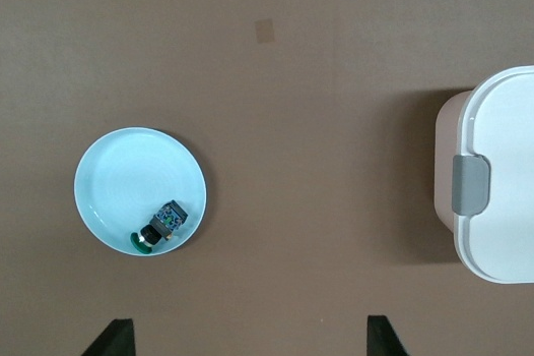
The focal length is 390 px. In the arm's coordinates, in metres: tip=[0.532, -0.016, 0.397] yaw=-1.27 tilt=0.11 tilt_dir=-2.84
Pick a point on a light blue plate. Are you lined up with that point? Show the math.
Light blue plate: pixel (136, 169)
Spot straight below the gripper: (271, 162)
Error right in the image ≈ -0.192 m
Error up in the image ≈ -0.007 m
Image right, in the arm's axes = (cos(yaw), sin(yaw)) = (cos(-1.27), sin(-1.27)) = (0.296, -0.955)
Image up, in the arm's axes = (-sin(yaw), cos(yaw)) = (0.955, 0.296)
Move = error right * image right + error up * image up = -0.192 * (0.296, -0.955) + (-0.007) * (0.955, 0.296) = (-0.064, 0.181) m
Target = tip + move = (0.532, -0.016) + (-0.064, 0.181) = (0.468, 0.165) m
Distance to move = sqrt((-0.064)^2 + 0.181^2) = 0.192 m
Lined up (within 0.02 m)? 0.192 >= 0.02, so no
